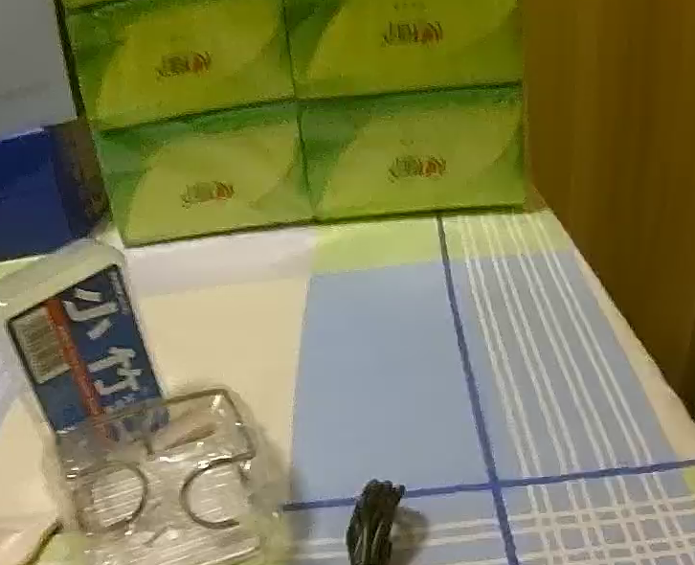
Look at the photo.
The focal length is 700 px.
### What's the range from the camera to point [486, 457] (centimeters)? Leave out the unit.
26.1

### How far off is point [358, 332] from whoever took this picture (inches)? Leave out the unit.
13.6

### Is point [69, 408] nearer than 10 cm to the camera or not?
no

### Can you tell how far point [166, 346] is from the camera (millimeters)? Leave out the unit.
354

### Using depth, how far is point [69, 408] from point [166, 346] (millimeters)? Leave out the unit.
101

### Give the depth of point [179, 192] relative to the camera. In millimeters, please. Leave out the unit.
447

